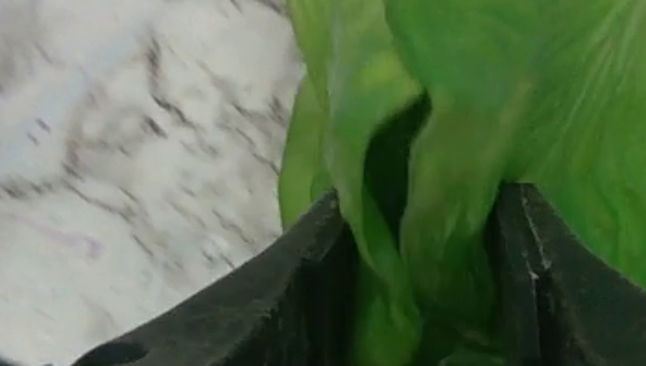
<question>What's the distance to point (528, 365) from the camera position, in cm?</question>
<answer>Approx. 10.2 cm</answer>
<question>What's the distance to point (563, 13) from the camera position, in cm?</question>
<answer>Approx. 13.1 cm</answer>
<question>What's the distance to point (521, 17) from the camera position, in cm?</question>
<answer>Approx. 12.9 cm</answer>
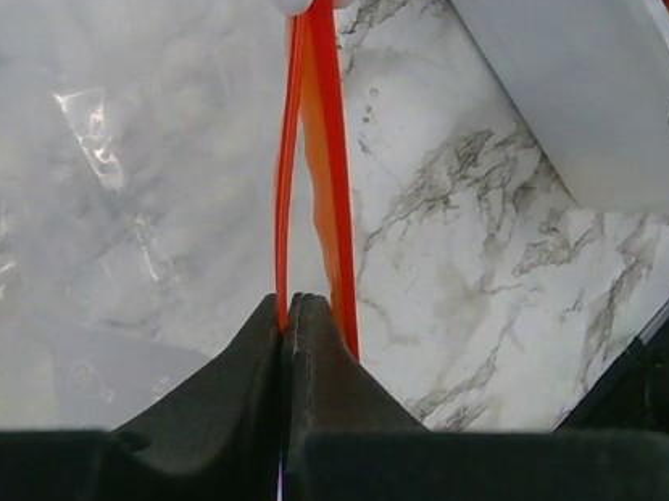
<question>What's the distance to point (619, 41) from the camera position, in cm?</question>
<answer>Approx. 37.3 cm</answer>
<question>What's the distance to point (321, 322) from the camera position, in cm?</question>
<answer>Approx. 12.2 cm</answer>
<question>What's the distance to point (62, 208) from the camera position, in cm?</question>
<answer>Approx. 33.1 cm</answer>
